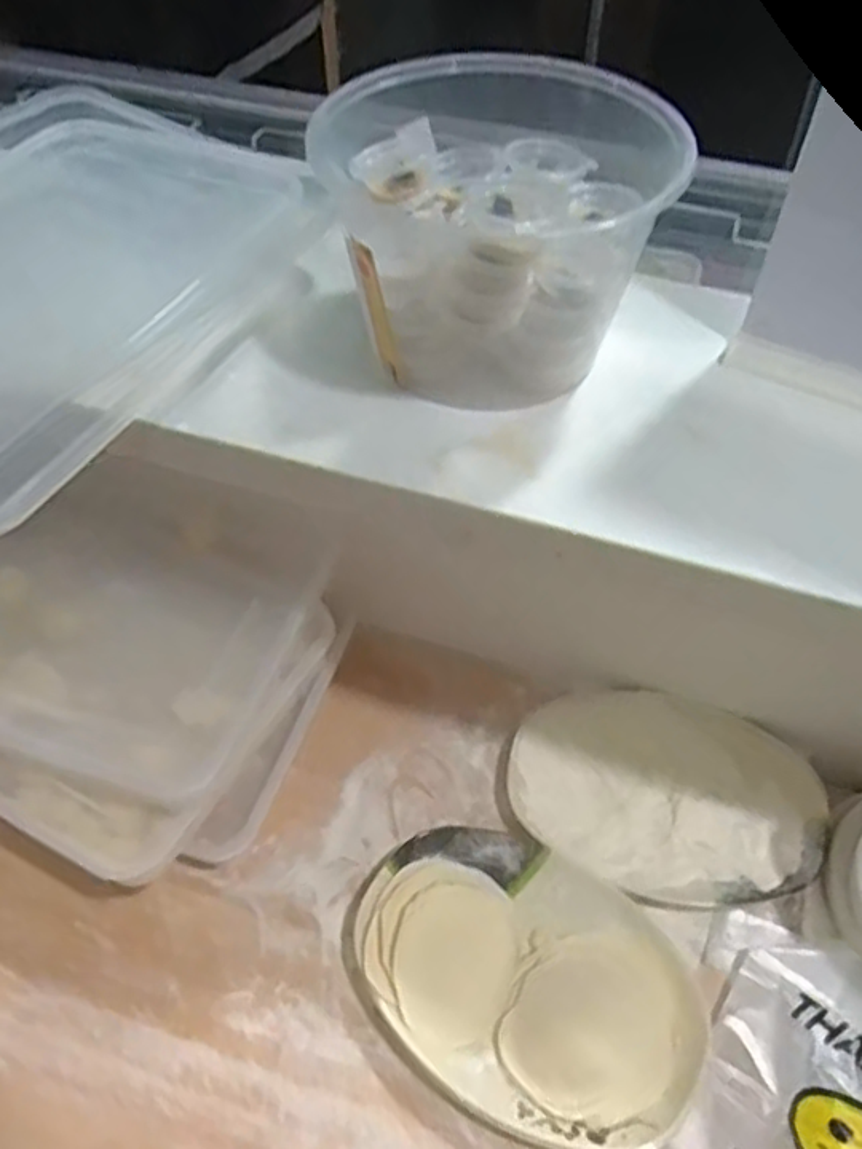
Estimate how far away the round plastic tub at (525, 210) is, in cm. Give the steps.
Opposite edges: (306, 157), (697, 157)
Actual size ≈ 19.2 cm
Apparent size = 697 - 306 = 391 px
Focal length ≈ 890 px
Distance = focal length * actual size / apparent size = 890 * 19.2 / 391 = 43.7 cm
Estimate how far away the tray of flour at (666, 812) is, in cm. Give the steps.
Opposite edges: (507, 758), (824, 846)
Actual size ≈ 21.3 cm
Apparent size = sqrt((824 - 507)^2 + (846 - 758)^2) = 329 px
Distance = focal length * actual size / apparent size = 890 * 21.3 / 329 = 57.6 cm
